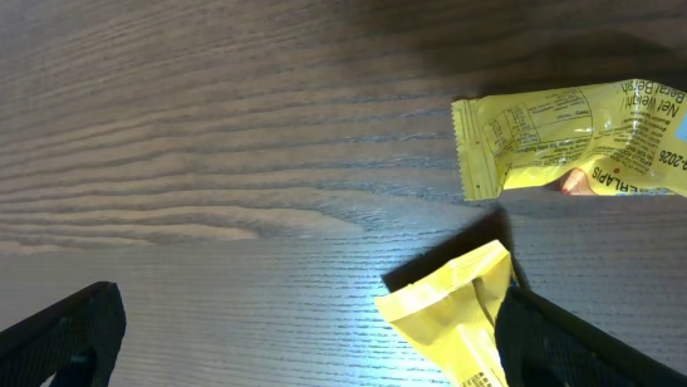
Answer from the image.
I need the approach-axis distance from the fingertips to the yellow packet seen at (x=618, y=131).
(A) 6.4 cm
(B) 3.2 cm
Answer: (A) 6.4 cm
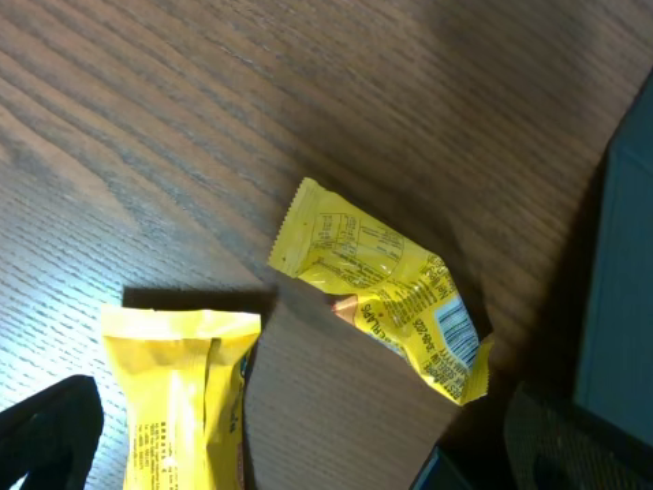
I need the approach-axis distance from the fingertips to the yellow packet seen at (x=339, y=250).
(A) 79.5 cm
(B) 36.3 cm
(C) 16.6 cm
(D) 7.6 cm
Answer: (D) 7.6 cm
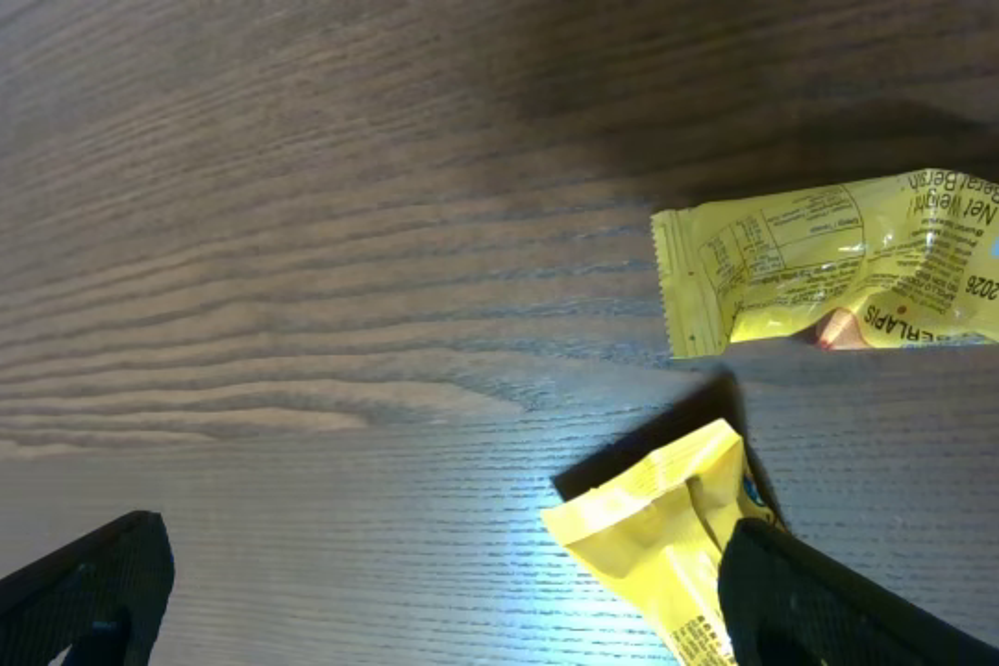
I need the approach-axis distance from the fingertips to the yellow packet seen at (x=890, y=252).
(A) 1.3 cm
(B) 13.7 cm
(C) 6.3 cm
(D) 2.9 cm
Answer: (C) 6.3 cm
